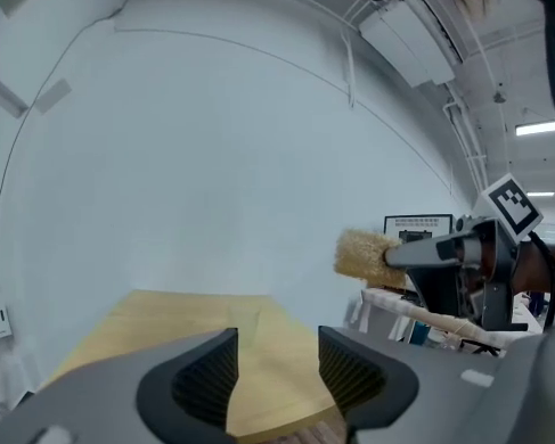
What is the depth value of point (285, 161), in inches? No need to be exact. Point (285, 161) sits about 34 in away.
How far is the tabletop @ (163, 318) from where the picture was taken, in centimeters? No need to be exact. It's 40 cm away.
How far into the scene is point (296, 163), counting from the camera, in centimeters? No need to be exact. About 89 cm.
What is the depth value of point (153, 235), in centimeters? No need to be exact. Close to 60 cm.
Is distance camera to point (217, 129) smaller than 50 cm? No.
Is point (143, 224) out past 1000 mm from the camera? No.
